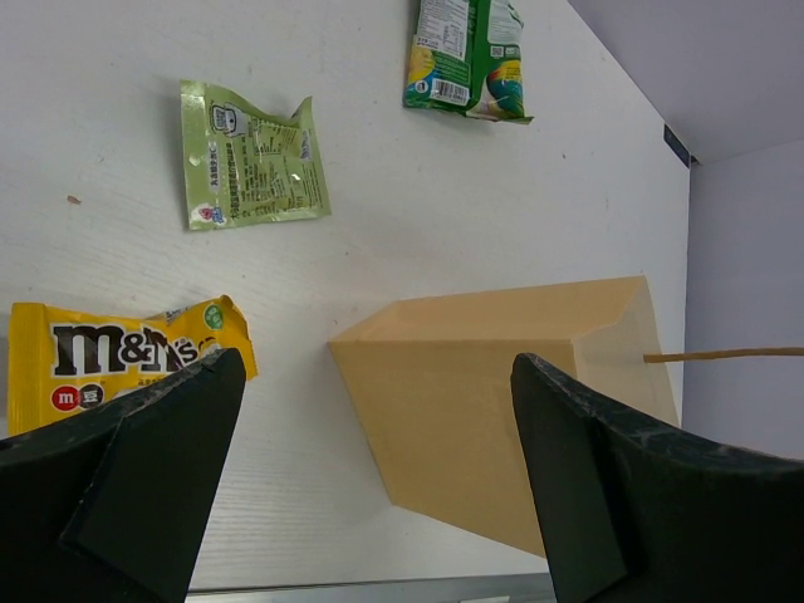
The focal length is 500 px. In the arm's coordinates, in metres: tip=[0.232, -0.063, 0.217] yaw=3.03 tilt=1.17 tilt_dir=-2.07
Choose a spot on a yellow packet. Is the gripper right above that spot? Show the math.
Yellow packet: at (73, 361)
Where the gripper would land: (167, 368)
Offset right in the image ≈ -0.054 m
Offset up in the image ≈ 0.003 m
Image right, in the arm's axes = (cos(yaw), sin(yaw)) = (cos(3.03), sin(3.03)) = (-0.994, 0.111)
Image up, in the arm's axes = (-sin(yaw), cos(yaw)) = (-0.111, -0.994)
Move = offset right × image right + offset up × image up = -0.054 × (-0.994, 0.111) + 0.003 × (-0.111, -0.994) = (0.053, -0.009) m
Goal = tip + move = (0.232, -0.063) + (0.053, -0.009) = (0.285, -0.072) m
Length of the move = √(0.053² + (-0.009)²) = 0.054 m
Lined up (within 0.02 m)? 0.054 ≥ 0.02, so no
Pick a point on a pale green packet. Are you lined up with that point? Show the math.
Pale green packet: at (253, 162)
Where the gripper would land: (167, 368)
Offset right in the image ≈ 0.041 m
Offset up in the image ≈ 0.138 m
Image right, in the arm's axes = (cos(yaw), sin(yaw)) = (cos(3.03), sin(3.03)) = (-0.994, 0.111)
Image up, in the arm's axes = (-sin(yaw), cos(yaw)) = (-0.111, -0.994)
Move = offset right × image right + offset up × image up = 0.041 × (-0.994, 0.111) + 0.138 × (-0.111, -0.994) = (-0.056, -0.133) m
Goal = tip + move = (0.232, -0.063) + (-0.056, -0.133) = (0.176, -0.196) m
Length of the move = √((-0.056)² + (-0.133)²) = 0.144 m
Lined up (within 0.02 m)? 0.144 ≥ 0.02, so no
